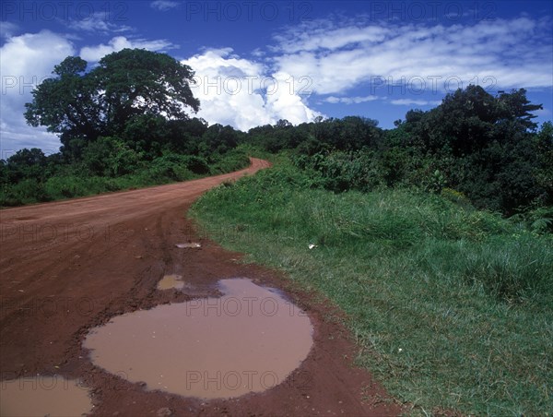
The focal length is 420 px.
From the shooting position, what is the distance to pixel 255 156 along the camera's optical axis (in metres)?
46.4

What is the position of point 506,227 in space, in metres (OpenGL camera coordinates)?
(5.07, -0.42, -9.34)

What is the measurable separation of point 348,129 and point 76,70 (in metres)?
19.6

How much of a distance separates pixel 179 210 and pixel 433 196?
7.48m

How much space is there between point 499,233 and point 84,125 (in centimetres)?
2637

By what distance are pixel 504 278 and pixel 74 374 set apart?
5644 millimetres

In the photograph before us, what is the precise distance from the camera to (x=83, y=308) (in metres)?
4.99

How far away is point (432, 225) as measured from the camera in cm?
870

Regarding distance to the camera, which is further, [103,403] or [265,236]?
[265,236]

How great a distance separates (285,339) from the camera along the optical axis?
189 inches

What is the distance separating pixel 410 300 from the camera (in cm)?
576

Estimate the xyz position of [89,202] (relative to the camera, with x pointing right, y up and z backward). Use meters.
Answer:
(-5.65, 0.18, -12.81)

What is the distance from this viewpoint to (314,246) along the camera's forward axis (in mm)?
8406

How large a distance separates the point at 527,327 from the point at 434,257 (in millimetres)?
2133

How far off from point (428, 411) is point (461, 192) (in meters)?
17.7

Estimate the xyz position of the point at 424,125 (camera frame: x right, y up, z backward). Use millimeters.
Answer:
(8392, 4680, -24031)

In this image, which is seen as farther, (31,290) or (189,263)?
(189,263)

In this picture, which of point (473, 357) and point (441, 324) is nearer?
point (473, 357)

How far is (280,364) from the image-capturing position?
13.8ft

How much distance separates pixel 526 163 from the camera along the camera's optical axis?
18562 millimetres

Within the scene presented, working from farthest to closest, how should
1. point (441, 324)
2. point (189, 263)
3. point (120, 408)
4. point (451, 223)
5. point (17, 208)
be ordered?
point (17, 208) → point (451, 223) → point (189, 263) → point (441, 324) → point (120, 408)

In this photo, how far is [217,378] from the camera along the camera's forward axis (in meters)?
3.83

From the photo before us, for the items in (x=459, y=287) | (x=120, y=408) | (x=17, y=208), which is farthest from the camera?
(x=17, y=208)
